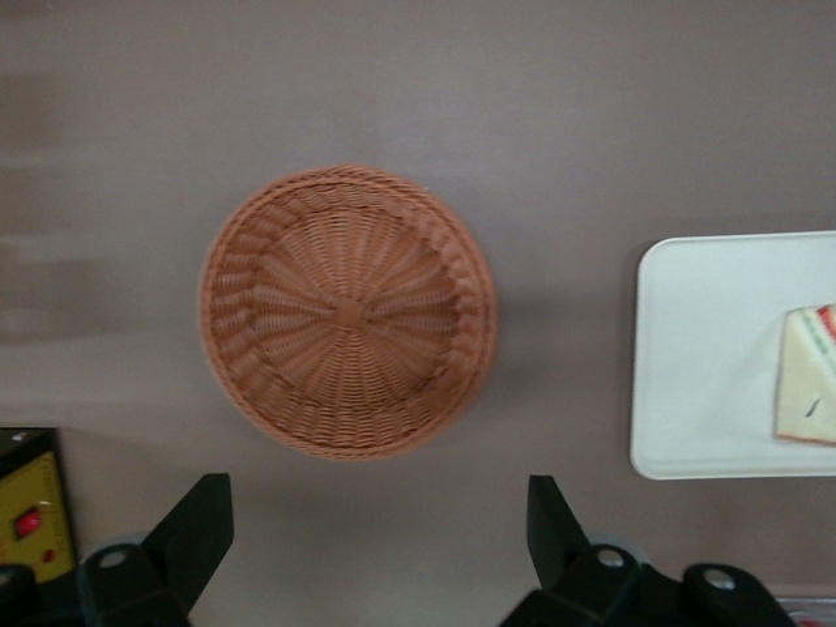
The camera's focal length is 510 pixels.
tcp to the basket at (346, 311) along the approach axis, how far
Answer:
374 mm
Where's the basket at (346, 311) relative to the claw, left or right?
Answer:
left
